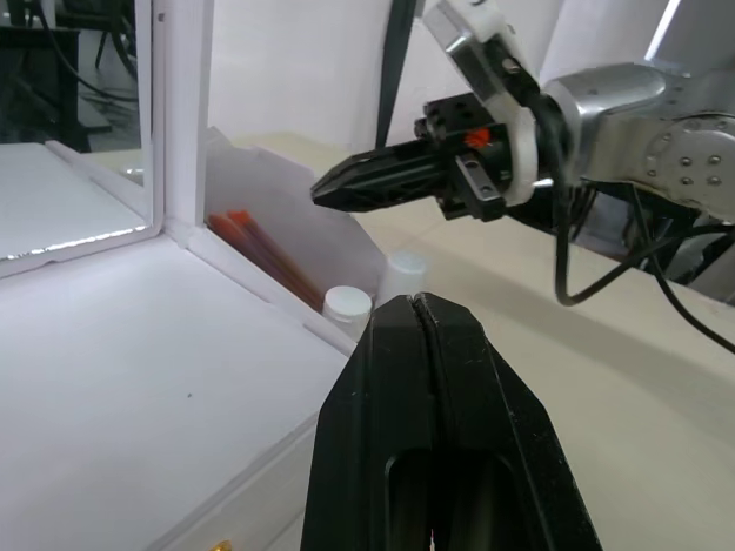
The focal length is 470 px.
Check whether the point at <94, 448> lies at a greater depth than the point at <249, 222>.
no
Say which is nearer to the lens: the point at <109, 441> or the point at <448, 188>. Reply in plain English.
Closer: the point at <109, 441>
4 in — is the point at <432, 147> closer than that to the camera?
no
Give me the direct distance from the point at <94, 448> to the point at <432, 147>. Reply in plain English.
I get 7.9 in.
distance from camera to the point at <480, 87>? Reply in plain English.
Approximately 8.8 in.
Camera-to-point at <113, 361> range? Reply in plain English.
6.3 in from the camera.
